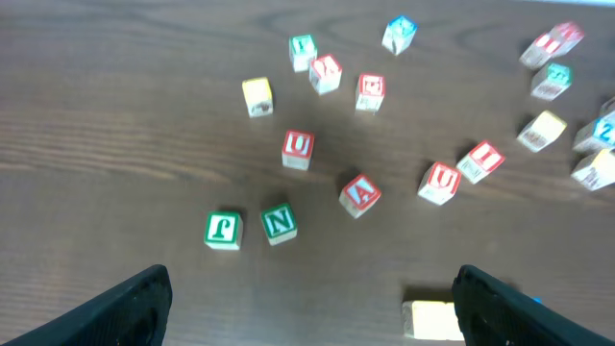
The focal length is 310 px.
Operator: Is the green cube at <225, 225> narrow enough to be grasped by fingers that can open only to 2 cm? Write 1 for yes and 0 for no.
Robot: 0
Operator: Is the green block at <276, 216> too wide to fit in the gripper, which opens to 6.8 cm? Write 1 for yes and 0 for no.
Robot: 0
